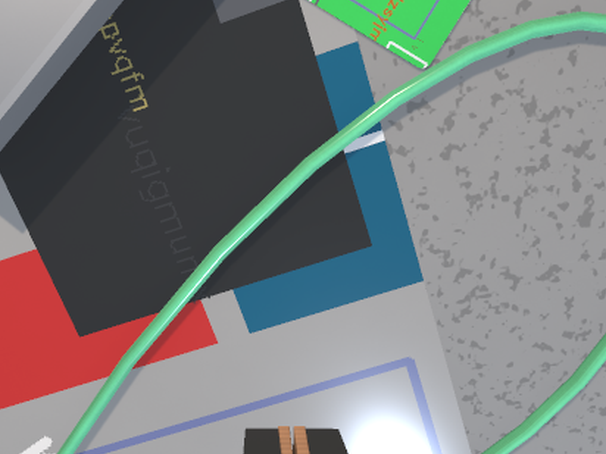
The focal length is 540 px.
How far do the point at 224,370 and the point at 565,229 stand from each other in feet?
0.460

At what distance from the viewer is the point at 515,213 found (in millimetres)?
205

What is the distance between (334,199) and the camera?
19.7 cm

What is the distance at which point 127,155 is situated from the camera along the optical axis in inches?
7.34

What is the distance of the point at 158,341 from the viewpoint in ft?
0.690

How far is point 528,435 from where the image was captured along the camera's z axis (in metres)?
0.229

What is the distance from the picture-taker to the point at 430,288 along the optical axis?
212 millimetres

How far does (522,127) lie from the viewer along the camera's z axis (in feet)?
0.639

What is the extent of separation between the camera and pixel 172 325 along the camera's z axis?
208 mm

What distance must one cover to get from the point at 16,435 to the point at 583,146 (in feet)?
0.810

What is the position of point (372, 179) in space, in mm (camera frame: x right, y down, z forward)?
(25, -17, 196)

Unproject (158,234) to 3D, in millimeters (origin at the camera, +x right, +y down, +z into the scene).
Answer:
(-54, 3, 196)

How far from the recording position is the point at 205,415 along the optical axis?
22.2 centimetres

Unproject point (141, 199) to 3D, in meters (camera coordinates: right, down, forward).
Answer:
(-0.058, -0.010, 0.192)
